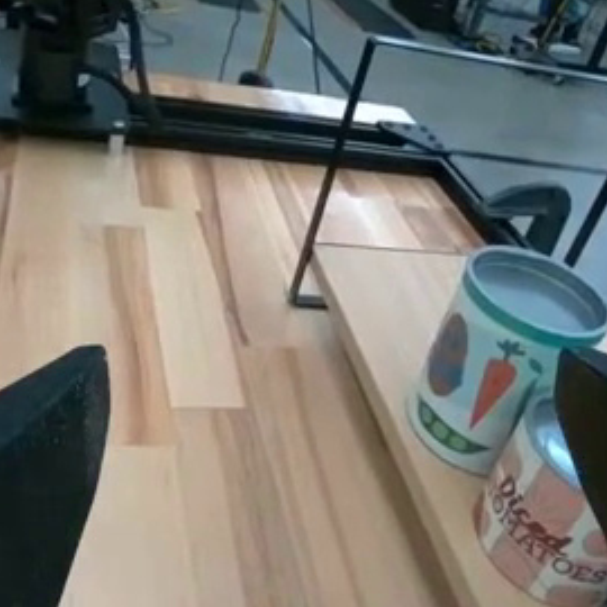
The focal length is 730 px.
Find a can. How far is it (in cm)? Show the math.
Pixel: (529, 311)
Edge pixels: (418, 436), (562, 266)
Size in pixels = √((562 − 418)² + (436 − 266)²) = 223 px
Physical size ≈ 10.1 cm
Depth = focal length × physical size / size in pixels = 730 × 10.1 / 223 = 33.1 cm
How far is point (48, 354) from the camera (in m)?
0.398
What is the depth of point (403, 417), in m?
0.352
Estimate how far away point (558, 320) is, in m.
0.304
